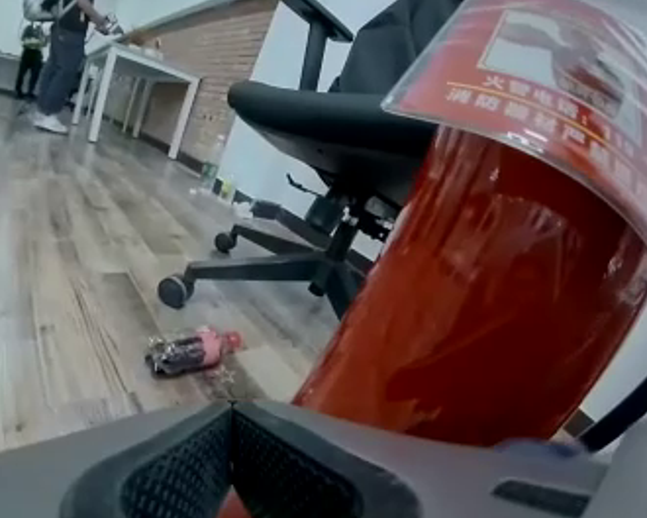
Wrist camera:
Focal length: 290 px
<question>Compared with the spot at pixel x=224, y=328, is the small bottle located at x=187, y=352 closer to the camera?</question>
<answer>Yes.</answer>
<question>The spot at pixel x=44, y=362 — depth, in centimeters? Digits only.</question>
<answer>24.9</answer>
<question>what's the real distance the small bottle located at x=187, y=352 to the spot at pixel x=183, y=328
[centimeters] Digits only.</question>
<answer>12.0</answer>
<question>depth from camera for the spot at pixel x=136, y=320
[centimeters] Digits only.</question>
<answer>41.6</answer>
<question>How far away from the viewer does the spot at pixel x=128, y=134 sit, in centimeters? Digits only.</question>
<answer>273.9</answer>
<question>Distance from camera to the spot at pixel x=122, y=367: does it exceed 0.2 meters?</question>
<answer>Yes.</answer>
